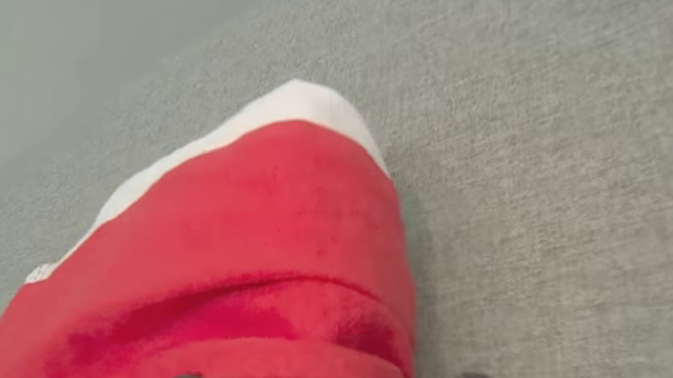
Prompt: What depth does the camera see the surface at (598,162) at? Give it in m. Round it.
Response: 0.15m.

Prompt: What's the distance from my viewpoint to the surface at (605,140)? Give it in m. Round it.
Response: 0.15m.

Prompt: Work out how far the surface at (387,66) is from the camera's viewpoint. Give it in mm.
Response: 210mm.

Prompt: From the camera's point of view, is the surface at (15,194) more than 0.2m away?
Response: Yes.

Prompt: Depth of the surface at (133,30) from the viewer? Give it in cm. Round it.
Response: 71cm.

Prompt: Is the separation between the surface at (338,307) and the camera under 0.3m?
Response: Yes.

